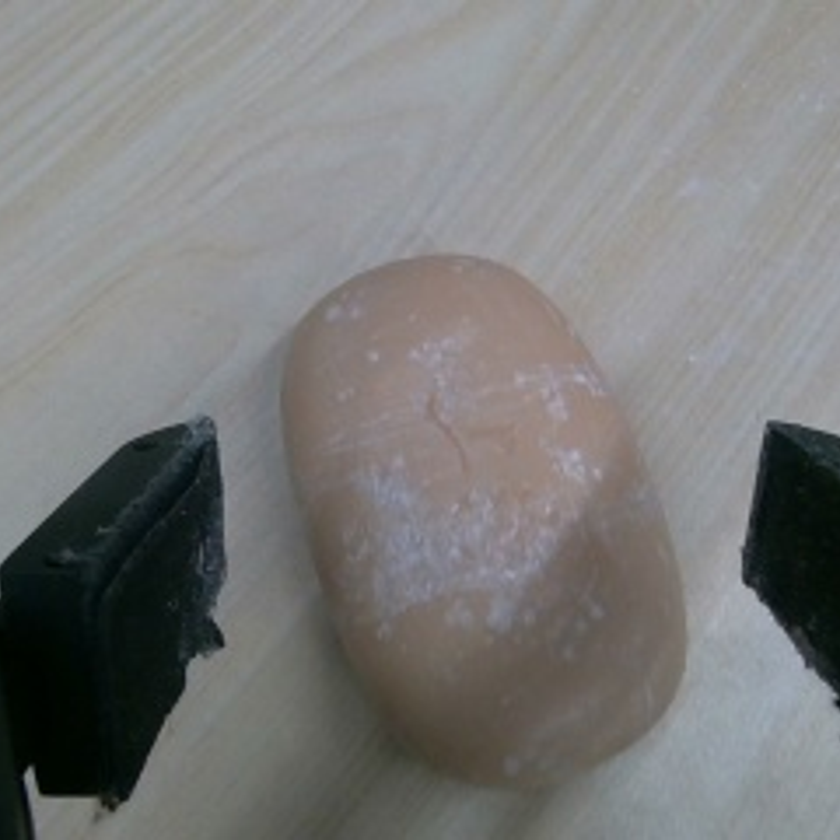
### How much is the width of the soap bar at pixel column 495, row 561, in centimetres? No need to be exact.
around 6 centimetres

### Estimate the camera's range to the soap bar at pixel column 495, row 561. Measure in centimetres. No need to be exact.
around 11 centimetres

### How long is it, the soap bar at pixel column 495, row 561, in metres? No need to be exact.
around 0.09 metres

